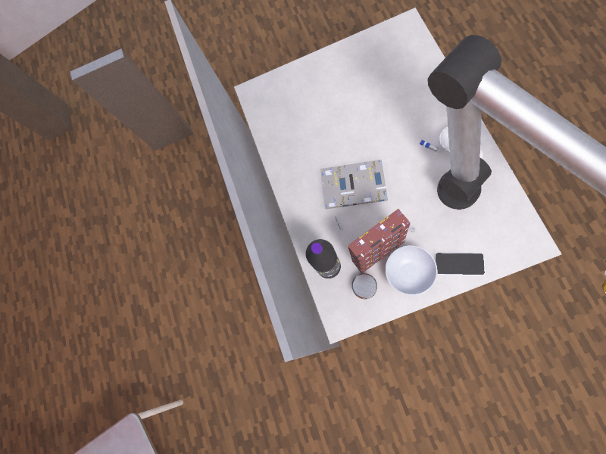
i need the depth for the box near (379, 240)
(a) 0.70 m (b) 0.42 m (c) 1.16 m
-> c
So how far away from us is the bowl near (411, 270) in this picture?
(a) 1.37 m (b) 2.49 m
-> a
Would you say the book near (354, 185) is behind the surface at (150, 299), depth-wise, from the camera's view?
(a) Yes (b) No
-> b
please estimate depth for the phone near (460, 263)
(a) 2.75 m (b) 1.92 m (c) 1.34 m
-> c
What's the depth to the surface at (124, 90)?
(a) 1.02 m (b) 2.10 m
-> b
